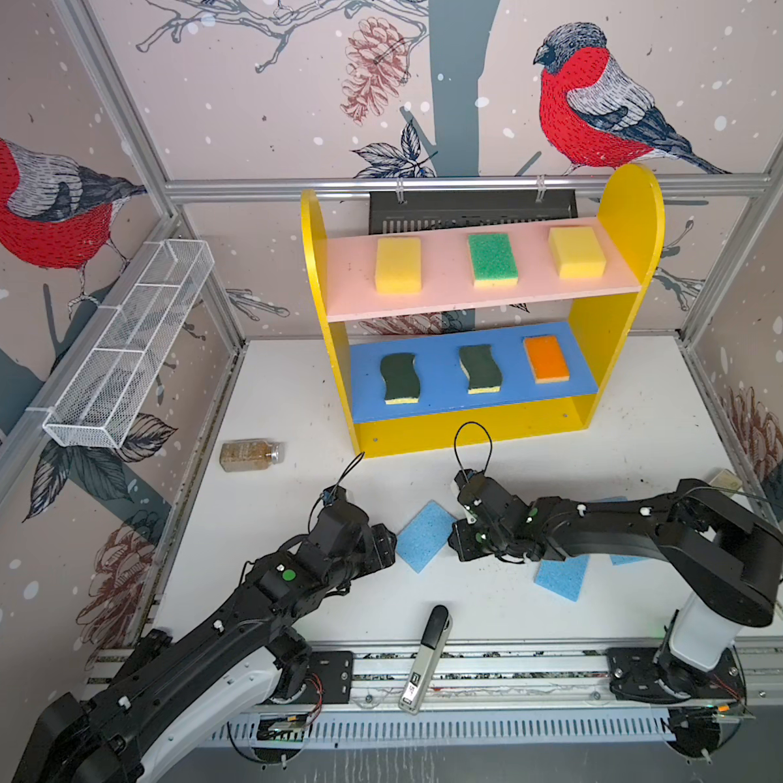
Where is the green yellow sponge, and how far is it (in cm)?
(493, 266), 73.9 cm
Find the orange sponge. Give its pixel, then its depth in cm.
(548, 364), 96.7 cm
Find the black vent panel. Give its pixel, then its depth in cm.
(390, 213), 95.6 cm
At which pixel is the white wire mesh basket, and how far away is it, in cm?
(97, 408), 70.8 cm
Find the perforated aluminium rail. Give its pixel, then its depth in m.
(605, 727), 0.705 m
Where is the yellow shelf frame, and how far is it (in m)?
(641, 222), 0.685 m
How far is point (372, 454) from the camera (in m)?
0.994
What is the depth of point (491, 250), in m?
0.768
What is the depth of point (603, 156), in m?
0.933
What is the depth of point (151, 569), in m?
0.908
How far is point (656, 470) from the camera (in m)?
0.971
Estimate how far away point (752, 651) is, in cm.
77.7
